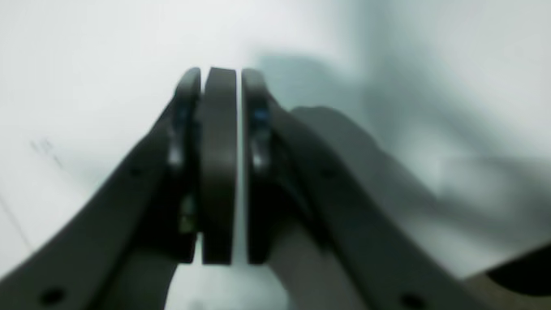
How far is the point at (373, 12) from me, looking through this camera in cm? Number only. 15.5
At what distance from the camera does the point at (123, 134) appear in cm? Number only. 17.7
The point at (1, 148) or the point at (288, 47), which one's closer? point at (288, 47)
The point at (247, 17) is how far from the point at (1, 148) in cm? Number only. 12.5
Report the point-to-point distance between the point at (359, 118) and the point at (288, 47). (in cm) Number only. 3.6
